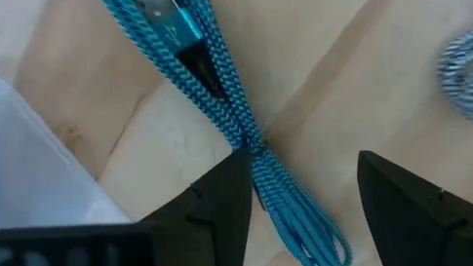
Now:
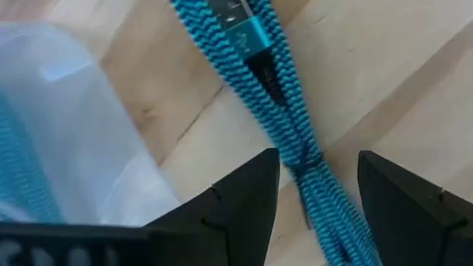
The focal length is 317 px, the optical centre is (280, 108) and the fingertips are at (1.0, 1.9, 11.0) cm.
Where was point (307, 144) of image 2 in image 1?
[250, 134]
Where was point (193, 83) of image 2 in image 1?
[114, 94]
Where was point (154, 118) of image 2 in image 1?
[80, 137]
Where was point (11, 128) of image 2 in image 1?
out of view
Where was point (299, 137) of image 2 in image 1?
[240, 127]
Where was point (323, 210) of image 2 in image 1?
[272, 196]
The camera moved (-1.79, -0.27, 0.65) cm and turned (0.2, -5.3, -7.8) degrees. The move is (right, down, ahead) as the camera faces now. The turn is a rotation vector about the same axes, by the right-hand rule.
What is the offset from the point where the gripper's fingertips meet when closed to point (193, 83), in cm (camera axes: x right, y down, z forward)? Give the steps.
Match in image 1: (114, 94)
Lens distortion: small
Corrected for the turn = (114, 94) rotated by (-0.2, 5.3, 7.8) degrees = (153, 76)
Shift in x = 153 - 193 = -40 px
Pixels from centre = 153 - 280 = -127 px
Depth = (focal length * move right - pixels from centre * move ahead) / shift = (317 * (-1.79) - (-127) * 0.65) / (-40) = (-567.43 - (-82.55)) / (-40) = -484.88 / (-40) = 12.1 cm
Right of the camera = (x - centre x) * depth / focal length = (193 - 280) * 12.1 / 317 = -3.3 cm
Down from the camera = (y - centre y) * depth / focal length = (83 - 108) * 12.1 / 317 = -1.0 cm
Offset = (right, down, depth) - fingertips = (-3.3, -1.0, 12.1) - (1.0, 1.9, 11.0) = (-4.3, -2.9, 1.1) cm
Between the fingers? no
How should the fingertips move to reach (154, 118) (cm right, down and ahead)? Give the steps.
Match in image 1: (80, 137)
Lens distortion: small
Corrected for the turn = (80, 137) rotated by (-0.2, 5.3, 7.8) degrees = (117, 113)
Shift in x = 117 - 154 = -37 px
Pixels from centre = 117 - 280 = -163 px
Depth = (focal length * move right - pixels from centre * move ahead) / shift = (317 * (-1.79) - (-163) * 0.65) / (-37) = (-567.43 - (-105.95)) / (-37) = -461.48 / (-37) = 12.5 cm
Right of the camera = (x - centre x) * depth / focal length = (154 - 280) * 12.5 / 317 = -5.0 cm
Down from the camera = (y - centre y) * depth / focal length = (118 - 108) * 12.5 / 317 = 0.4 cm
Offset = (right, down, depth) - fingertips = (-5.0, 0.4, 12.5) - (1.0, 1.9, 11.0) = (-6.0, -1.5, 1.5) cm
Between the fingers? no
